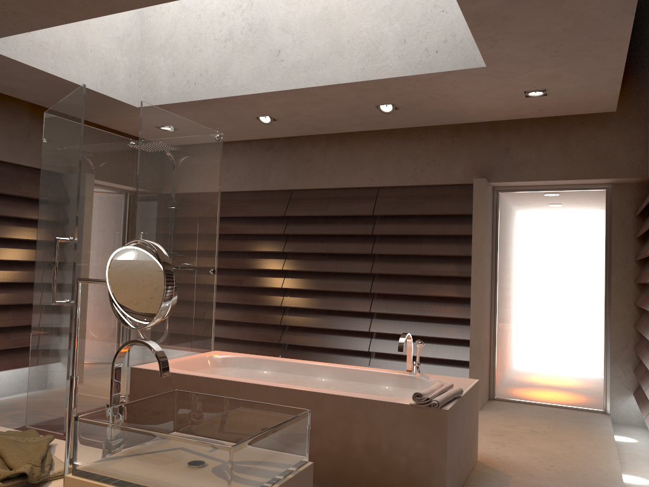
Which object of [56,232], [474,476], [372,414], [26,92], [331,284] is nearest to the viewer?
[372,414]

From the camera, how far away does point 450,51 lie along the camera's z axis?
3735mm

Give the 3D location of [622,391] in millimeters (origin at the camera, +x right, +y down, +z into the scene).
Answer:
(2542, 1264, 4801)

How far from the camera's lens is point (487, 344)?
510 centimetres

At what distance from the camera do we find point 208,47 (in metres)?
4.58

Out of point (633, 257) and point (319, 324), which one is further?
point (319, 324)

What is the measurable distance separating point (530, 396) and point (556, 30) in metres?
3.35

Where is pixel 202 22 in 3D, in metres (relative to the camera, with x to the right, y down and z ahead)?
(-1.00, -1.81, 4.62)

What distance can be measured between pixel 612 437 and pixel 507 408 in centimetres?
95

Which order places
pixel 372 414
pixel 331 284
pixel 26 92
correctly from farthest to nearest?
pixel 331 284
pixel 26 92
pixel 372 414

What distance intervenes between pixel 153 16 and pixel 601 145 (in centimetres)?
398

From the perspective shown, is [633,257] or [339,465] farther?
[633,257]

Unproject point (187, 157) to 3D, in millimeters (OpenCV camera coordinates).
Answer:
(-988, -618, 4047)

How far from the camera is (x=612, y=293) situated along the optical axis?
16.0 feet

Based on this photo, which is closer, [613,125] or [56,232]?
[56,232]

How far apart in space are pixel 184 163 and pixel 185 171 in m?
0.05

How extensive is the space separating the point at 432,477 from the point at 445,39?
2.72m

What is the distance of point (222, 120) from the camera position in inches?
205

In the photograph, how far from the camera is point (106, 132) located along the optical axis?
14.8 ft

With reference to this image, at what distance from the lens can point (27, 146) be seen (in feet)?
16.7

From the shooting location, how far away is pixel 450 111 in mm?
4648

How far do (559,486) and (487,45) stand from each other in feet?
8.33

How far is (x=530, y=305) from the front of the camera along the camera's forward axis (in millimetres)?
5177
